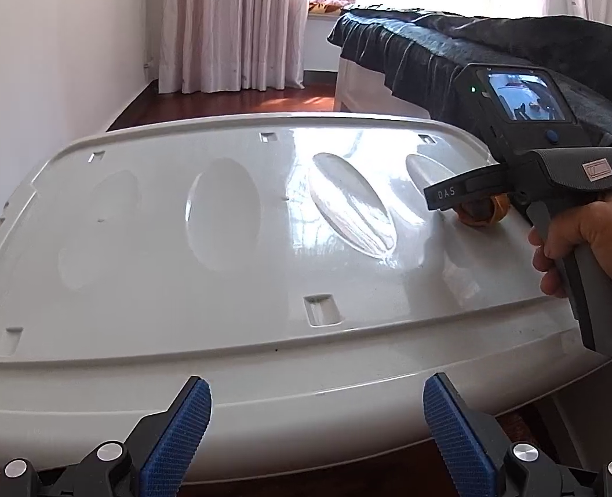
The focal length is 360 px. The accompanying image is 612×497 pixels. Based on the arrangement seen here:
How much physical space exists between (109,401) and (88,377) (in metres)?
0.024

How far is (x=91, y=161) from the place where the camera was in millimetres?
385

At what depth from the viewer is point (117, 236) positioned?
10.89 inches

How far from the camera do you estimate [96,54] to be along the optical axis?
39.25 inches

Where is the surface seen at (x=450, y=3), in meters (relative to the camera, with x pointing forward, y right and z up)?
(2.017, 1.012, 1.847)

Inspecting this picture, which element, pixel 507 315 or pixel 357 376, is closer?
pixel 357 376

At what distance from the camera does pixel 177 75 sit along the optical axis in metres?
1.740

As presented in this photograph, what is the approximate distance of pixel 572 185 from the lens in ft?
0.502

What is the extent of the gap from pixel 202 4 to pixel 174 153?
5.406 feet

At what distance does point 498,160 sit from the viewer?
20.7 cm

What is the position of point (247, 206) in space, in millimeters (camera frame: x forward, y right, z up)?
(317, -53, 38)

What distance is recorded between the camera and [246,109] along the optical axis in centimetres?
161.7

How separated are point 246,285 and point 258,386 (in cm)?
7.8

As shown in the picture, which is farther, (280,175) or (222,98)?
(222,98)

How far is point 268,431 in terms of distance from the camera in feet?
0.512

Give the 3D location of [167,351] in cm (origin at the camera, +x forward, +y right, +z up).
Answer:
(19.1, -8.1, -5.8)

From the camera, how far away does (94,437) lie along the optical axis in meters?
0.140

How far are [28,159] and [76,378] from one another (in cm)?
78.8

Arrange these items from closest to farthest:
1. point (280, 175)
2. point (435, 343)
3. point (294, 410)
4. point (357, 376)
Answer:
point (294, 410) < point (357, 376) < point (435, 343) < point (280, 175)

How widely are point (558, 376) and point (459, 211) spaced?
7.27 inches

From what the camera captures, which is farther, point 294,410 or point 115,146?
point 115,146

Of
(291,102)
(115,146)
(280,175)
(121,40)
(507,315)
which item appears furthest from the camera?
(291,102)
